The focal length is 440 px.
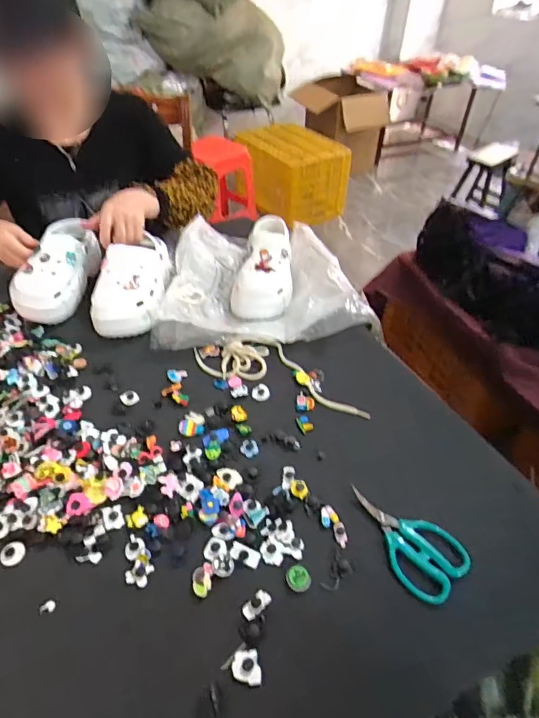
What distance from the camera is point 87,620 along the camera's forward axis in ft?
1.52

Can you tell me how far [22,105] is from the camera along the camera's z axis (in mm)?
930

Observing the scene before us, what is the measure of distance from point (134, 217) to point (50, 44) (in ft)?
1.31

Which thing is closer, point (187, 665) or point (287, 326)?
point (187, 665)

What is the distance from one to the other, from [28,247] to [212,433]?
0.56 meters

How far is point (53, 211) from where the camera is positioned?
1025mm

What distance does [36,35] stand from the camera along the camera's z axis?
0.86 m

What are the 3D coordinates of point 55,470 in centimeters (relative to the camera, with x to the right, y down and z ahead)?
(-27.6, 14.4, 56.4)

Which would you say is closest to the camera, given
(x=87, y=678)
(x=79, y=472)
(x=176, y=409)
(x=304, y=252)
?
(x=87, y=678)

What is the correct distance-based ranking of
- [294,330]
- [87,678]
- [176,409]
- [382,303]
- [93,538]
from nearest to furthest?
[87,678], [93,538], [176,409], [294,330], [382,303]

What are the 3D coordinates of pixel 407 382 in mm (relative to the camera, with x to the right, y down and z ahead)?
(229, 39, 727)

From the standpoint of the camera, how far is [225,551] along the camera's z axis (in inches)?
19.96

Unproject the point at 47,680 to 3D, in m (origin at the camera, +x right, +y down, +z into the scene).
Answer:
(-0.224, 0.324, 0.440)

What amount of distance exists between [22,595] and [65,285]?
506 millimetres

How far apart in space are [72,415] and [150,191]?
492 mm

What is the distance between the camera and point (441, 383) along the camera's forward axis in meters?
1.69

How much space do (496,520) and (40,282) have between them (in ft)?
2.76

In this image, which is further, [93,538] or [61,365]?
[61,365]

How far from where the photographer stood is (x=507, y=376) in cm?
140.0

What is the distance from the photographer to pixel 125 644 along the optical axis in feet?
1.49

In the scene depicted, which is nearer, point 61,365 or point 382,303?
point 61,365

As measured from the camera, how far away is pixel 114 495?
554mm

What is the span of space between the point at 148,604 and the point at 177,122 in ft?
4.59
